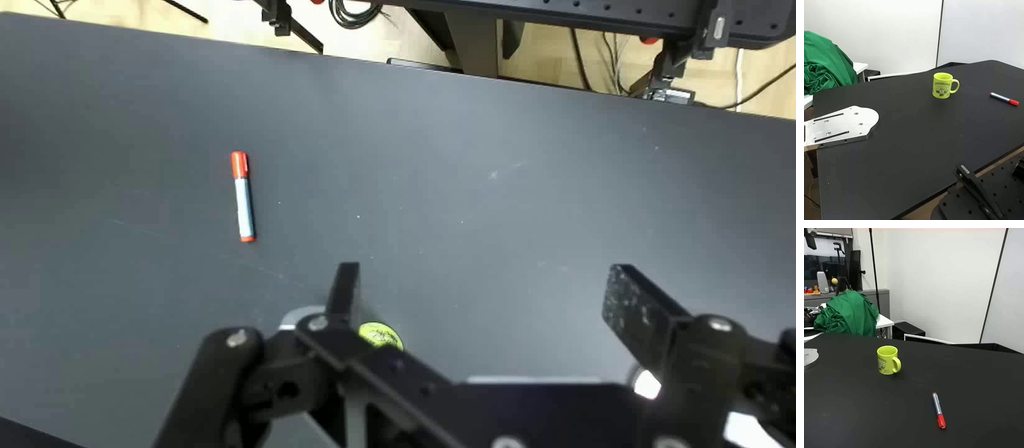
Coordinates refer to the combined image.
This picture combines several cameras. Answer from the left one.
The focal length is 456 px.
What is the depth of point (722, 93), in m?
1.214
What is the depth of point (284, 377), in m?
0.112
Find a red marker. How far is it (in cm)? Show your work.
Pixel: (243, 199)
Edges: (238, 151), (248, 242)
Size in the image = √((248 − 238)² + (242 − 151)²) = 92 px
Real size ≈ 13.2 cm
Depth = focal length × real size ÷ size in the image = 456 × 13.2 ÷ 92 = 65.4 cm
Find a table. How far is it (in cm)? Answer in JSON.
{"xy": [435, 187], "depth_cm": 61.4}
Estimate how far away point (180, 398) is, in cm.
8.9
